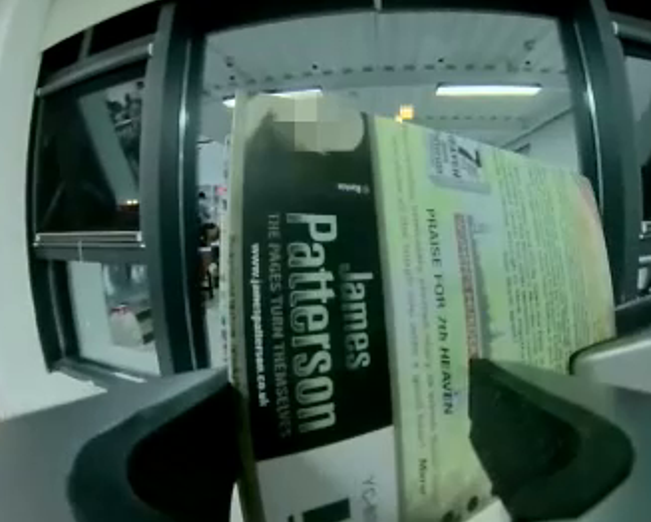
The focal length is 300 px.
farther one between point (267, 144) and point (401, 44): Point (401, 44)
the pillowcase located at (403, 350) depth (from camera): Not in view
